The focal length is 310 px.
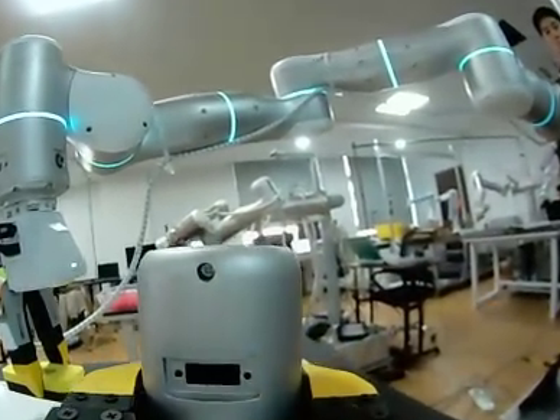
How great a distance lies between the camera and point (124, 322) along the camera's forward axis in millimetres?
1147

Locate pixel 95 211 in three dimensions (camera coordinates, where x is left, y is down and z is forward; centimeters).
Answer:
(283.3, -2.1, 413.6)

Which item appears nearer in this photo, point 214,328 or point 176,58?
point 214,328

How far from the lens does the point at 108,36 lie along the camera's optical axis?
180.1 cm

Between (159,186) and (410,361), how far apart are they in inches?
166.93

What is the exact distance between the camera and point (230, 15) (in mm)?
1969

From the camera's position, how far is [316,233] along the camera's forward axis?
2.196 meters

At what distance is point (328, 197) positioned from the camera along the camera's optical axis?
2.000 m

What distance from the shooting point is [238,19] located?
2041 mm

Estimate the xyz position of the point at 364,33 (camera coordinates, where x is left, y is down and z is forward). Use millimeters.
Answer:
(-824, -1598, 2387)

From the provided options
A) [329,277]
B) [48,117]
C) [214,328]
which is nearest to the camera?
[214,328]

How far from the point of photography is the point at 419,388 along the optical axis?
147.6 cm

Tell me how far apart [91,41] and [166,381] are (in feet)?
8.433

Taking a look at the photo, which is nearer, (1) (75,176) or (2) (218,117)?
(2) (218,117)

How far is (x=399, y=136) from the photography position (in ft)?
16.400

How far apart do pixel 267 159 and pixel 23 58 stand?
5053 millimetres

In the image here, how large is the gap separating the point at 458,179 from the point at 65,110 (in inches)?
243.28

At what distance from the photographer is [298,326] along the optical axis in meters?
0.084

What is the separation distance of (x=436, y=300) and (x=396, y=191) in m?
2.312

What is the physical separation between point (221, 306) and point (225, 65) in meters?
2.978

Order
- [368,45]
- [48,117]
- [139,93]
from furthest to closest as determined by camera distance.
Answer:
[368,45] > [139,93] > [48,117]

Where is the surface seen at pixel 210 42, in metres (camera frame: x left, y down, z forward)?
(0.529, -1.427, 2.257)
